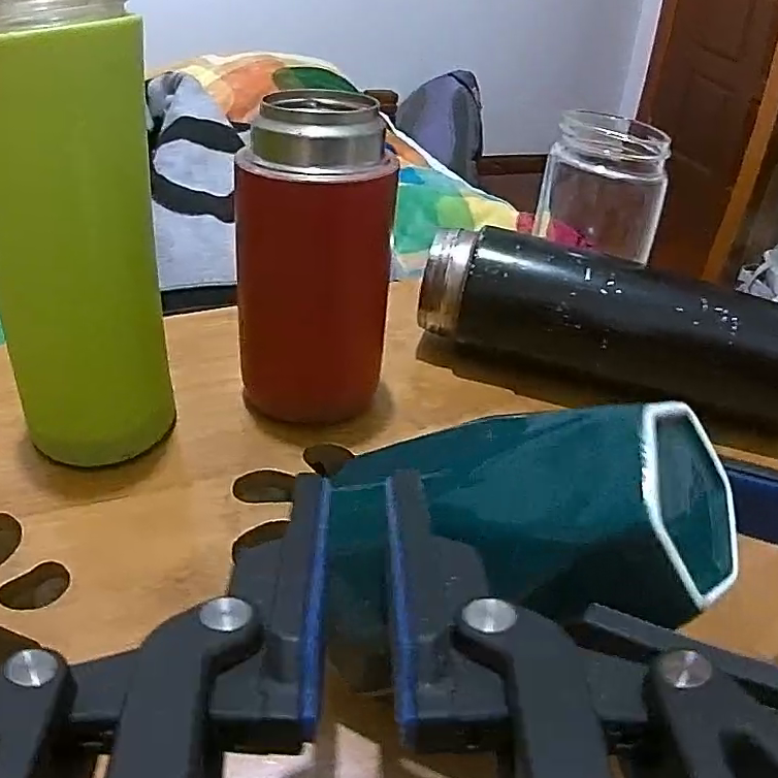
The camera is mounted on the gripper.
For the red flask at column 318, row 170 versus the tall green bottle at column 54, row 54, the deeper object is the red flask.
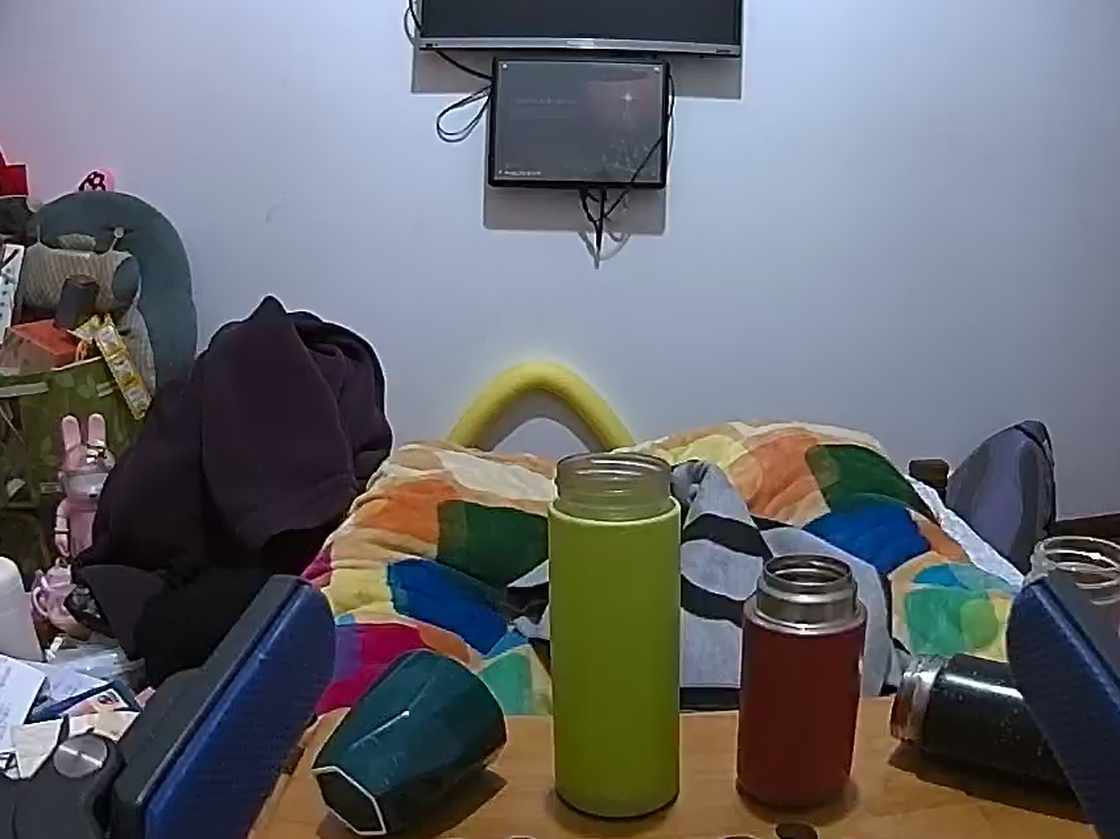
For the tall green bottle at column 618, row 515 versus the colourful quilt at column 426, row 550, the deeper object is the colourful quilt.
